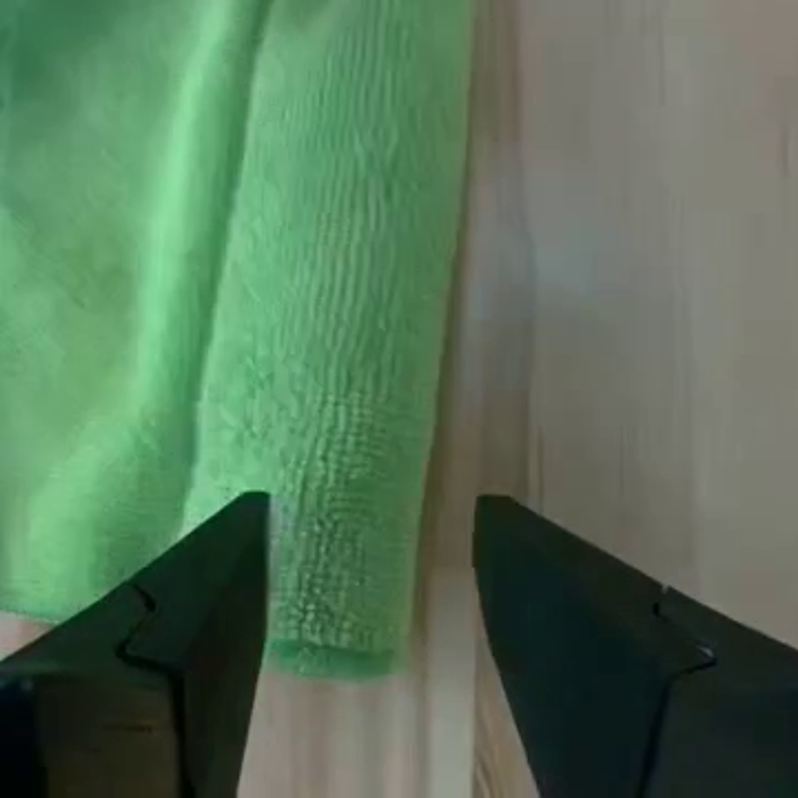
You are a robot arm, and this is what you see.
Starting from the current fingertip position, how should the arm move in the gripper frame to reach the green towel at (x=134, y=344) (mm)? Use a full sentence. To land the fingertips on the green towel at (x=134, y=344), translate the gripper 52 mm to the left, 14 mm up and 58 mm forward.
